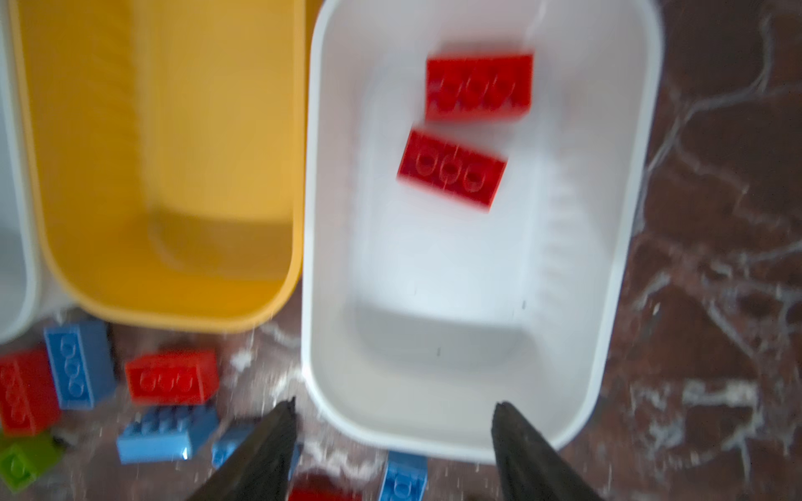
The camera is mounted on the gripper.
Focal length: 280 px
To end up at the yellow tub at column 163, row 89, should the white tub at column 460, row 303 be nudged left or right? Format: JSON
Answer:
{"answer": "left"}
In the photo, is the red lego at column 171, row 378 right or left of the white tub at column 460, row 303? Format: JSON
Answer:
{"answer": "left"}
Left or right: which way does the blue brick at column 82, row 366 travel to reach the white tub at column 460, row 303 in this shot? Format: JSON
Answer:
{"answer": "right"}
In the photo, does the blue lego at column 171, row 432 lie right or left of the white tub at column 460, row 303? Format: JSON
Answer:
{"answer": "left"}
